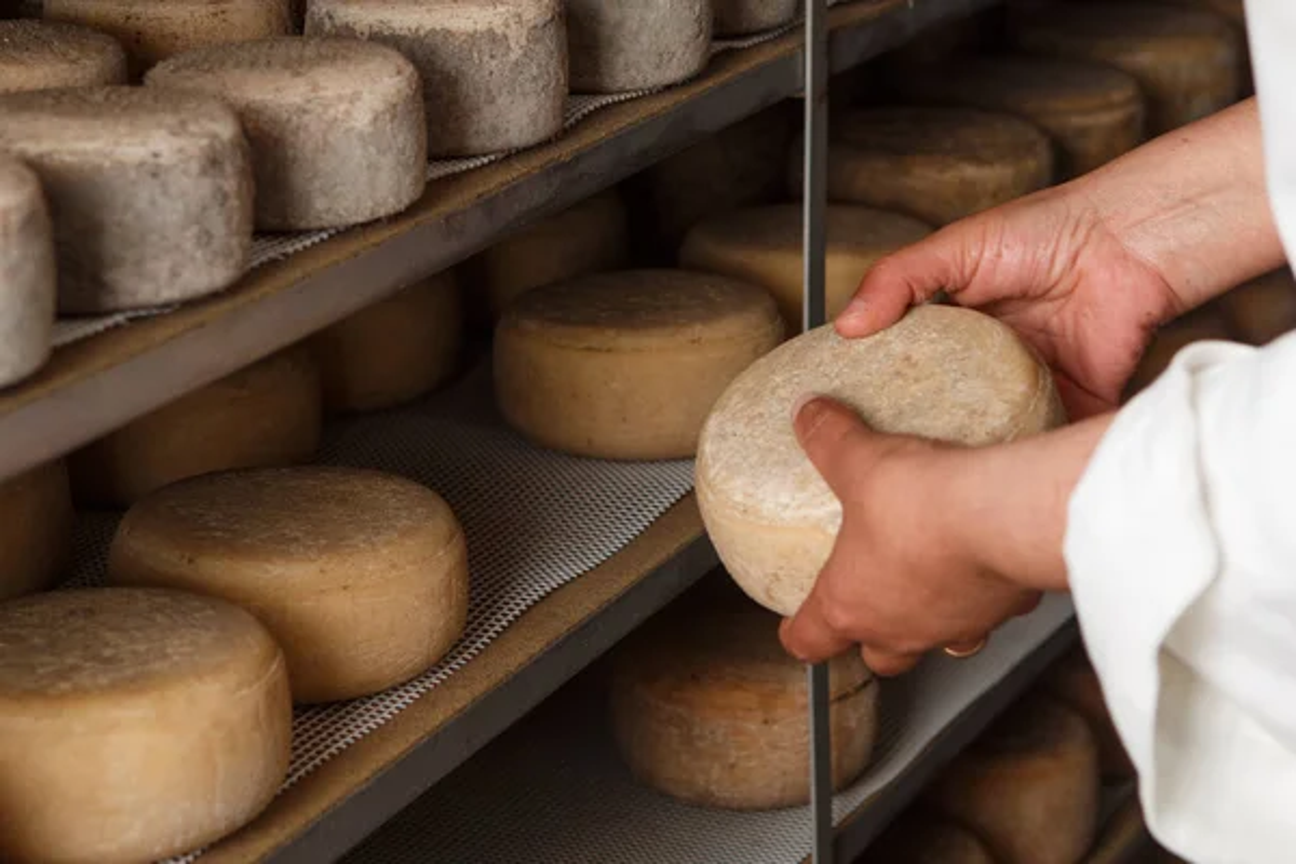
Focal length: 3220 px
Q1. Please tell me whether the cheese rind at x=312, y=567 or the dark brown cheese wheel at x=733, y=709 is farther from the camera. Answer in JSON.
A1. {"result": "dark brown cheese wheel"}

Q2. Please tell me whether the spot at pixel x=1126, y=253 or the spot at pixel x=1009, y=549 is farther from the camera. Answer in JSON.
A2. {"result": "spot at pixel x=1126, y=253"}

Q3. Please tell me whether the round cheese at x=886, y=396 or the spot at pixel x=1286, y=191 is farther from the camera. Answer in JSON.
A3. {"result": "round cheese at x=886, y=396"}

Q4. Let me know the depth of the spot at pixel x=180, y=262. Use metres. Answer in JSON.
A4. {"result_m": 1.43}

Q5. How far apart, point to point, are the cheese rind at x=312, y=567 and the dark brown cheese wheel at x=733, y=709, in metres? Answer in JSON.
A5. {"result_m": 0.42}

